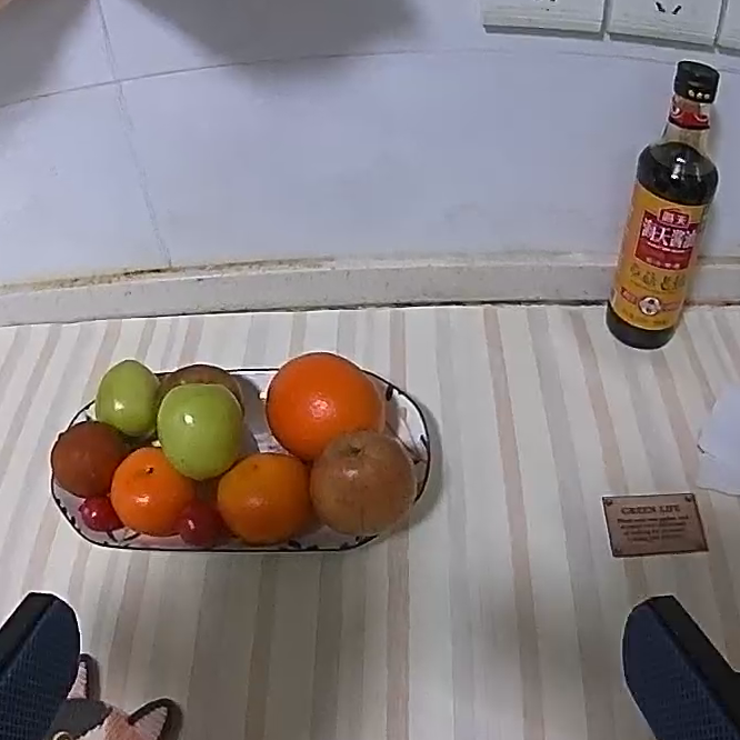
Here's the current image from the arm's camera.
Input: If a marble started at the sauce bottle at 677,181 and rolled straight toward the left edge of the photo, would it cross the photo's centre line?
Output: yes
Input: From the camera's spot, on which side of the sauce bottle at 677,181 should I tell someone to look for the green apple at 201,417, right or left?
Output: left
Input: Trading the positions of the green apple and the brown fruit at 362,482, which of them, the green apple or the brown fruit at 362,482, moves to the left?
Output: the brown fruit
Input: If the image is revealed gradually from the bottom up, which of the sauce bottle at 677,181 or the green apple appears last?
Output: the sauce bottle
